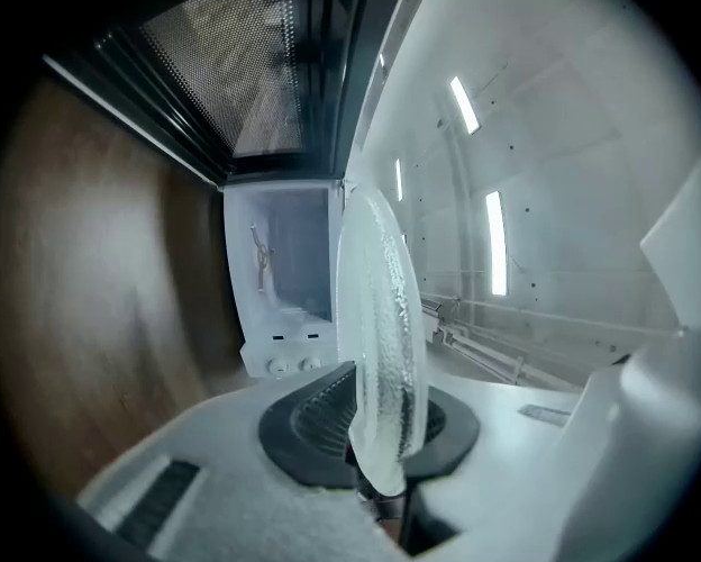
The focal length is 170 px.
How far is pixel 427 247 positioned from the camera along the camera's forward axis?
4.285 metres

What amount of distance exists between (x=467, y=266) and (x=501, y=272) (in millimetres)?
1398

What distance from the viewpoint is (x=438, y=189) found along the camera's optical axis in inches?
141.24

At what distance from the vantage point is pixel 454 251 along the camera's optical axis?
10.770 feet

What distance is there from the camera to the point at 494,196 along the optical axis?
61.65 inches

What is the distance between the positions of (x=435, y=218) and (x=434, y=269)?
129.1 cm

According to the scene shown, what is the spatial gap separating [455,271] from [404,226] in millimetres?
2649

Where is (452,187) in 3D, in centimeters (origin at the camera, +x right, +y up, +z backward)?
(225.1, 210.9, -314.7)

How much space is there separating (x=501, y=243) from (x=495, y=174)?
64.44 inches

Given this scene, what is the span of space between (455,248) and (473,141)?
230.0 cm

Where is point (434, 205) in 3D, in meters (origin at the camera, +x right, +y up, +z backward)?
(2.120, 1.945, -3.836)

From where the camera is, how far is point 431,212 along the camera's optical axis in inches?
155.98

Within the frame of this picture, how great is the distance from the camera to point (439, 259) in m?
3.779

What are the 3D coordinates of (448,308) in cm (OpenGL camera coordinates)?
(199.0, -56.2, -311.6)

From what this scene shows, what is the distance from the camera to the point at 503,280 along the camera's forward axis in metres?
1.577

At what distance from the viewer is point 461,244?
3.074 metres

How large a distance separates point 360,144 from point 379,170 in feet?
3.691

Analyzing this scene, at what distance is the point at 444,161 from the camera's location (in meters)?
3.212
